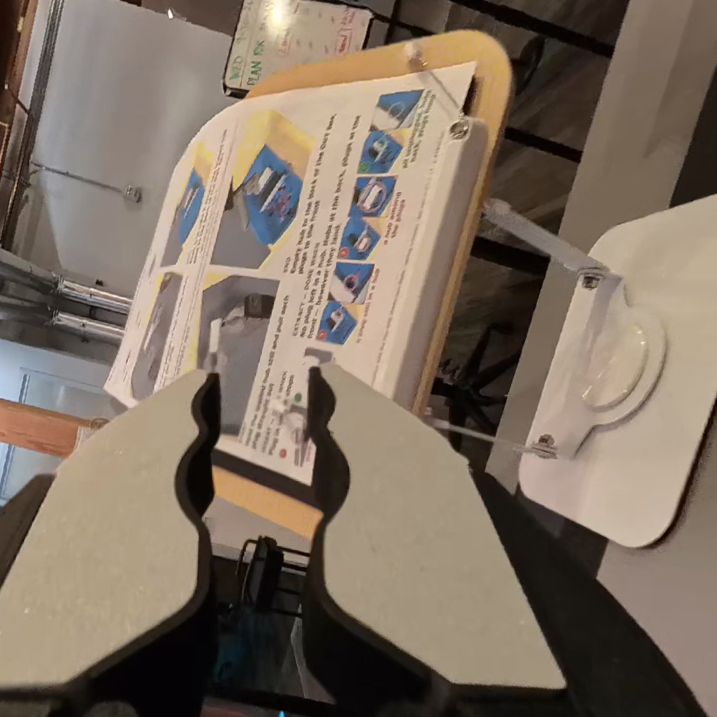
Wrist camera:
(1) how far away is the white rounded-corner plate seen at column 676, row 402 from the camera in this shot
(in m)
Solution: The distance from the camera to the white rounded-corner plate seen at column 676, row 402 is 0.380 m.
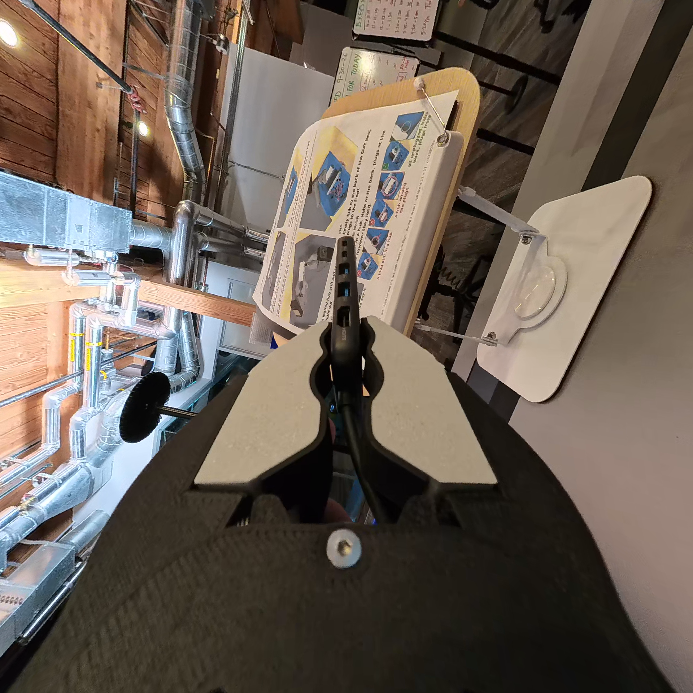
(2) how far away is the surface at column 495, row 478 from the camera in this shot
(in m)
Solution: The distance from the camera to the surface at column 495, row 478 is 0.064 m.
